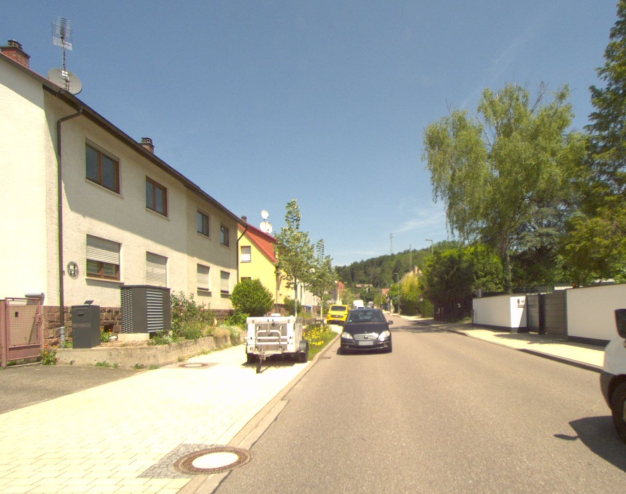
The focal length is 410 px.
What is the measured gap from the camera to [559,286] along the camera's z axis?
80.9ft

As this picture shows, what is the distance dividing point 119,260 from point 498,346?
13797 mm

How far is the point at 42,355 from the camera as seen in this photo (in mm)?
11249

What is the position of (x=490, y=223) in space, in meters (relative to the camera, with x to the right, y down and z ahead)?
(11.48, -1.54, 25.04)

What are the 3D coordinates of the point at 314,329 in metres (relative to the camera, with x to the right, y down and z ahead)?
(0.18, 3.99, 19.29)

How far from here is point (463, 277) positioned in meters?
29.2

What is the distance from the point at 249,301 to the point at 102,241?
1117 centimetres

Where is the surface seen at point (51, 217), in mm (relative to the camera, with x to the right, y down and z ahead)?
(-6739, -659, 12156)

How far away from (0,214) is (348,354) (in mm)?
10190

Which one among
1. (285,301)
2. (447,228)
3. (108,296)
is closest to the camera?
(108,296)

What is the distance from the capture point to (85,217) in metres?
13.5

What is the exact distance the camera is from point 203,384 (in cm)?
924

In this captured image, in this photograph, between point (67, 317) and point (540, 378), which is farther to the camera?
point (67, 317)

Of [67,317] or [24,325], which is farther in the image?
[67,317]

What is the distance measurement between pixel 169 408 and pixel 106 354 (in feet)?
16.2

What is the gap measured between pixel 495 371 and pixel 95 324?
409 inches

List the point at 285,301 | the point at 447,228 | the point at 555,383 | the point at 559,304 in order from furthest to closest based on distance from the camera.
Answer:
the point at 285,301 > the point at 447,228 > the point at 559,304 > the point at 555,383

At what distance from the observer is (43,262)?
11.7 m

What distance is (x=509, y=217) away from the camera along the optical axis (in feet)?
79.5

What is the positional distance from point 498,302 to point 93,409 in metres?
18.8

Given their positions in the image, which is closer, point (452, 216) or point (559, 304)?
point (559, 304)

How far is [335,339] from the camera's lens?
66.9 ft

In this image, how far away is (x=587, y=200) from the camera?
14.1 metres
